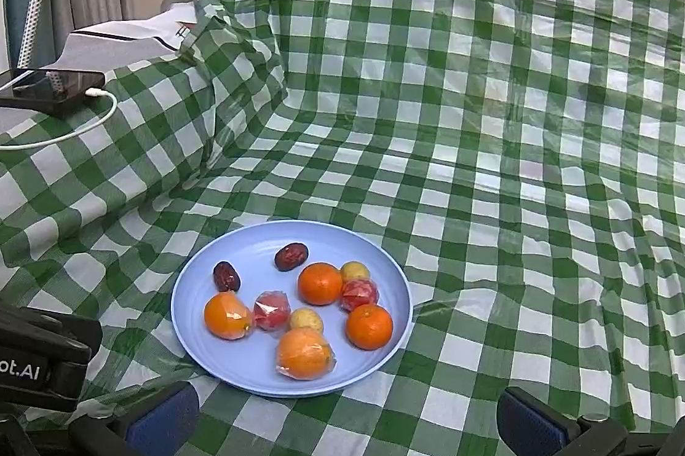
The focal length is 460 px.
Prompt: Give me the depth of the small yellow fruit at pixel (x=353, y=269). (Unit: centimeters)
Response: 40.2

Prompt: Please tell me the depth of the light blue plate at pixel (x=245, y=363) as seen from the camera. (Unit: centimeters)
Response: 34.0

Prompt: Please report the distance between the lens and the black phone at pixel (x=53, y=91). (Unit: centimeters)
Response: 34.9

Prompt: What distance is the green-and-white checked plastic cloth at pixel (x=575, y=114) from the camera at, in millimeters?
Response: 573

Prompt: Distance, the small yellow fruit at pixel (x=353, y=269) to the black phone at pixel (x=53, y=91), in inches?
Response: 13.4

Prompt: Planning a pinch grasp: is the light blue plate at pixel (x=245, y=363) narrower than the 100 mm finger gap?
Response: No

